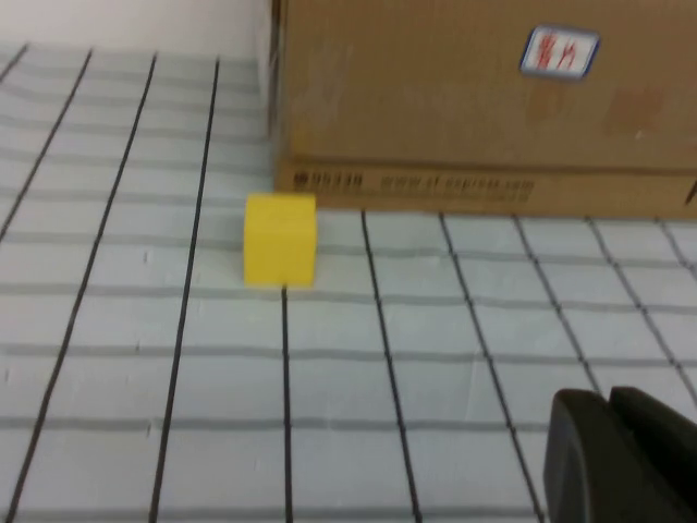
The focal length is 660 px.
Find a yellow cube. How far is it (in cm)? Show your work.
Location: (279, 220)
Opposite edges: (280, 194), (280, 284)
Size in pixels = 284 − 194 = 90 px
Physical size ≈ 5.0 cm
Distance = focal length × physical size ÷ size in pixels = 660 × 5.0 ÷ 90 = 36.7 cm
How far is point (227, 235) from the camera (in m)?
0.394
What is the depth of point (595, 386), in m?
0.331
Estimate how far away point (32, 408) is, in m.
0.285
